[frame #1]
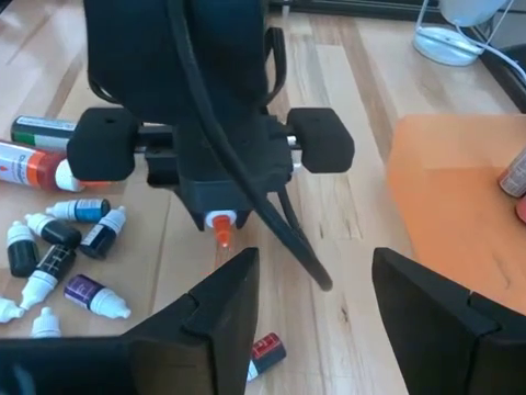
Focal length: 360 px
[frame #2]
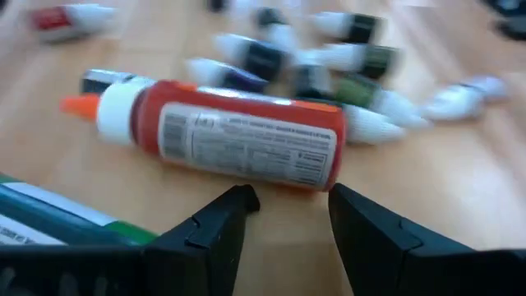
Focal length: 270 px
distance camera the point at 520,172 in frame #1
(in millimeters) 346 millimetres.
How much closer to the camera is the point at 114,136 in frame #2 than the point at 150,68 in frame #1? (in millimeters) 22 millimetres.
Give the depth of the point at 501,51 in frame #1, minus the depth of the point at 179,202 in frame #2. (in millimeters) 407 millimetres.
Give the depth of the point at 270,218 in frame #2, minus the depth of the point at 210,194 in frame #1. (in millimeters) -82 millimetres.
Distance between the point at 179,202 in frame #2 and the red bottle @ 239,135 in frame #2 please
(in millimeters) 40 millimetres.
